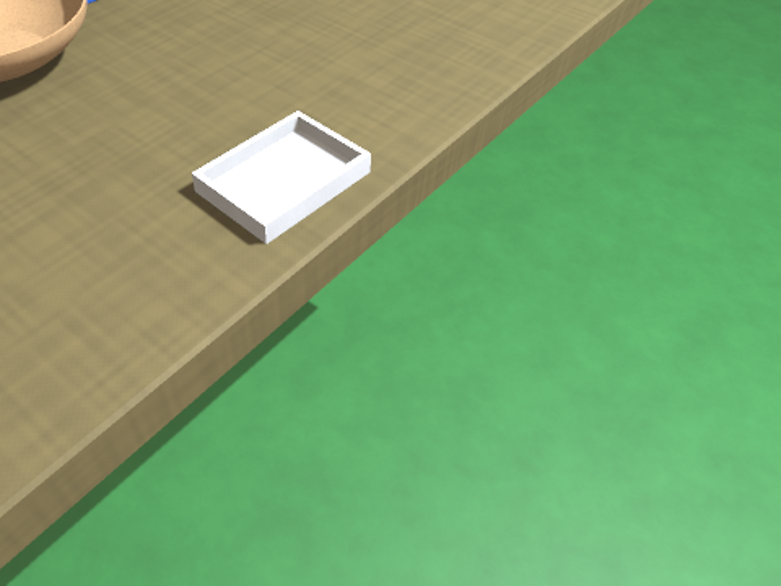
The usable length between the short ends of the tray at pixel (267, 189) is 63 mm.
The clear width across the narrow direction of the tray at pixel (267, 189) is 44 mm.
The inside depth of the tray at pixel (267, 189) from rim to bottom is 8 mm.
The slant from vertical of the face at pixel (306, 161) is 90°.
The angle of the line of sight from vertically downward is 40°.
